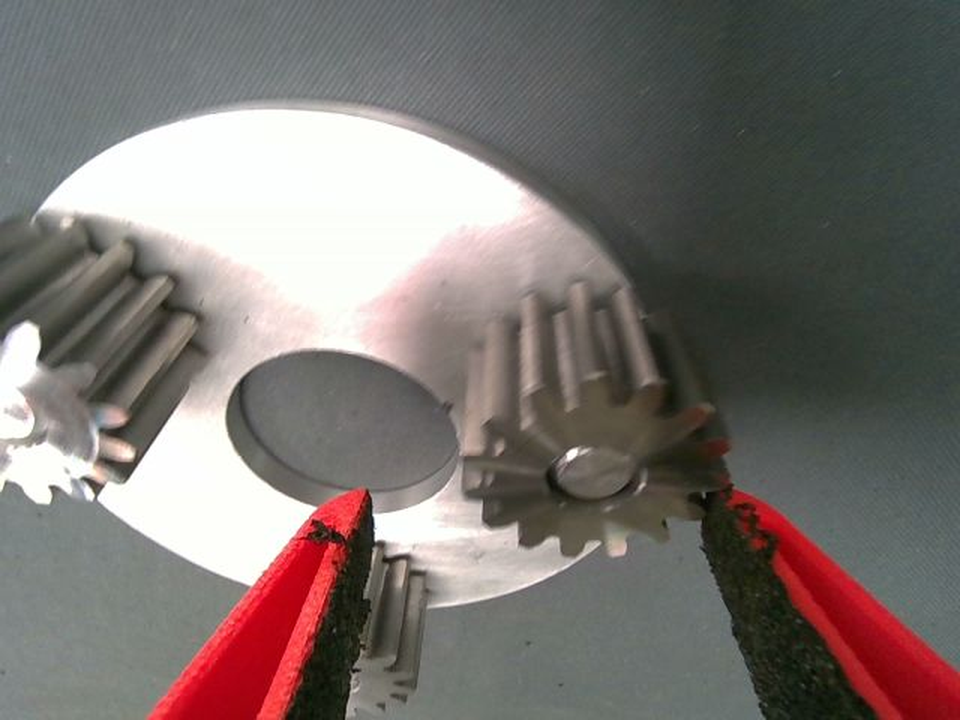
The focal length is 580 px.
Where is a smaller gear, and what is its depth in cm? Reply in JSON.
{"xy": [594, 441], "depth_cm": 8.3}
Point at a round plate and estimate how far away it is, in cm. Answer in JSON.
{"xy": [338, 228], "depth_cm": 9.4}
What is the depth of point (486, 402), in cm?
8.4
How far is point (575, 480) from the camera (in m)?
0.09
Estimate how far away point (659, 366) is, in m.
0.08
